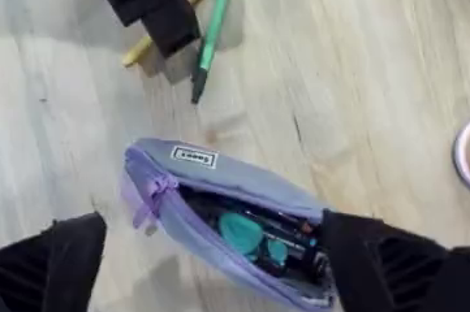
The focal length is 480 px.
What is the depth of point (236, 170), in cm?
39.6
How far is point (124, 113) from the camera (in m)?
0.467
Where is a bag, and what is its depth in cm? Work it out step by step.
Position in the image: (241, 217)
Edges: (211, 264), (260, 169)
Apparent size = sqrt((260 - 211)^2 + (264 - 169)^2) = 107 px
Actual size: about 8.9 cm
Distance = focal length * actual size / apparent size = 480 * 8.9 / 107 = 39.9 cm
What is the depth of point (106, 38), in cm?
47.3
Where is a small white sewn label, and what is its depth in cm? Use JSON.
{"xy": [186, 154], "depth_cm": 39.5}
